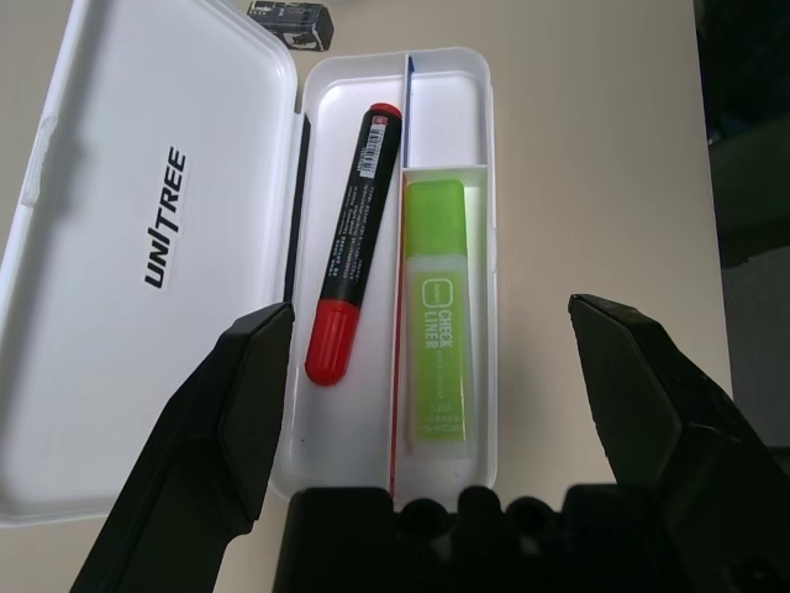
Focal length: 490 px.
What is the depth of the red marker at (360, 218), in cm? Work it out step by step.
Physical span ≈ 12.6 cm
Opposite edges: (321, 385), (387, 103)
Apparent span = sqrt((387 - 321)^2 + (385 - 103)^2) = 290 px
Depth = focal length * physical span / apparent span = 490 * 12.6 / 290 = 21.3 cm
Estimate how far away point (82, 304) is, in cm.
15.0
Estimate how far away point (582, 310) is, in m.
0.114
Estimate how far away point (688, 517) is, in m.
0.076
